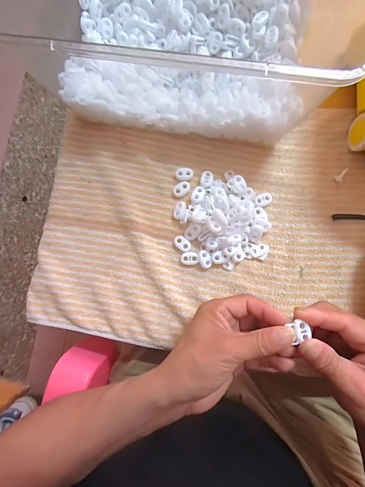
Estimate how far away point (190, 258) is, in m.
0.298
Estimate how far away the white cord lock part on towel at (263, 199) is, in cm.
30.5
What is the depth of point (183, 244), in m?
0.301
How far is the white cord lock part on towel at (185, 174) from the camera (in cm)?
31.4
